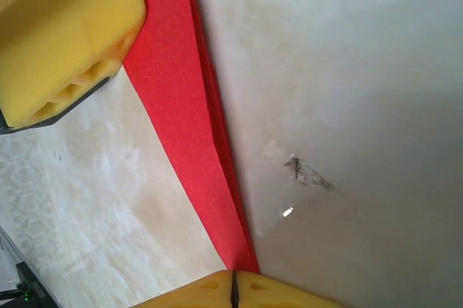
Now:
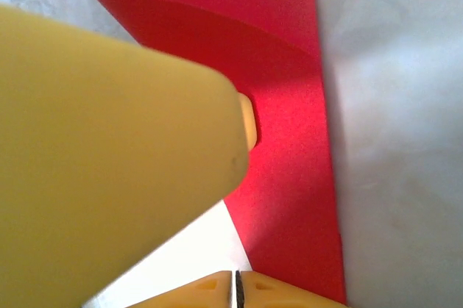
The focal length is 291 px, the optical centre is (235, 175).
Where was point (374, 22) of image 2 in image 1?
out of view
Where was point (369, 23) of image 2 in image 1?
out of view
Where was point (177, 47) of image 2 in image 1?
out of view
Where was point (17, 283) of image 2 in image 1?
out of view
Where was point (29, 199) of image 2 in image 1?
out of view
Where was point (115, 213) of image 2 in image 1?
out of view
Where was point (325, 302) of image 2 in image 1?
on the gripper
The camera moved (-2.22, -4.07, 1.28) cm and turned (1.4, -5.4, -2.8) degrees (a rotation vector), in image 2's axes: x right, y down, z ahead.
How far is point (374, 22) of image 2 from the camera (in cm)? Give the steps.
In image 1: out of view, so can't triangulate
Depth by eye: about 5.4 cm
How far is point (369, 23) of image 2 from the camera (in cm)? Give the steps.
In image 1: out of view, so can't triangulate
Depth by eye: about 5.4 cm
